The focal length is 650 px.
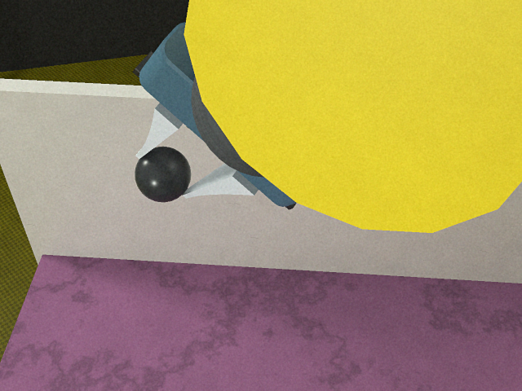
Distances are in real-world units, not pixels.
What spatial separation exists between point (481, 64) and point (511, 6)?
0.63 inches

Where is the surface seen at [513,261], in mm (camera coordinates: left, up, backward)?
(-303, -80, -777)

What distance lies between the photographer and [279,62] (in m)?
0.182

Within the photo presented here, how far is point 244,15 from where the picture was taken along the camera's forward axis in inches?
6.98

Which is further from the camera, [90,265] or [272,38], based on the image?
[90,265]

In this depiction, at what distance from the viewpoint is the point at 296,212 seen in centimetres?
73.9

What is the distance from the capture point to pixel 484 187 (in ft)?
0.574

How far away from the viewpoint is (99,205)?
75.3cm

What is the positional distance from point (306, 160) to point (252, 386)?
547 mm

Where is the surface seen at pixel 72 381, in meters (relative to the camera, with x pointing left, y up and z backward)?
(0.205, -0.203, -0.704)

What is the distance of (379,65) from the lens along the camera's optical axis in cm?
16.6

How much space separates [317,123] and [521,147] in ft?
0.186

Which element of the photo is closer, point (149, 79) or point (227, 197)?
point (149, 79)

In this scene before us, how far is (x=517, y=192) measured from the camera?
69.5cm

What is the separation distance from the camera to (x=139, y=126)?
66.3 centimetres

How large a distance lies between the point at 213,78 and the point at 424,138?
6.7 cm

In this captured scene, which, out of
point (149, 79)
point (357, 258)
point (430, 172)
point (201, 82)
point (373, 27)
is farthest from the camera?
point (357, 258)
